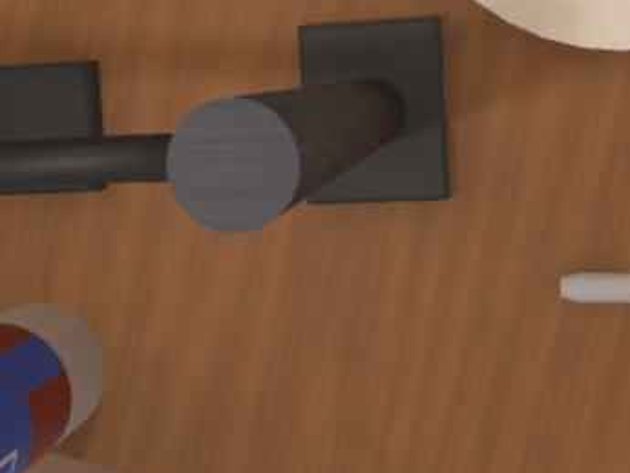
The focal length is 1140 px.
The vector from the plug at (x=609, y=287) to point (x=37, y=373) has a length of 23 centimetres.
The 3D distance between point (x=541, y=126) and point (x=627, y=48) comes to 5 centimetres.
The segment joining point (x=33, y=450) and point (x=35, y=424) has a length of 1 centimetre.
The scene depth at point (x=37, y=373) is 45 centimetres.
The plug at (x=609, y=287) has a depth from the camera of 46 centimetres.
The camera is separated from point (x=33, y=450) by 44 centimetres.
Between point (x=360, y=382) and point (x=8, y=411), the distance is 15 centimetres.
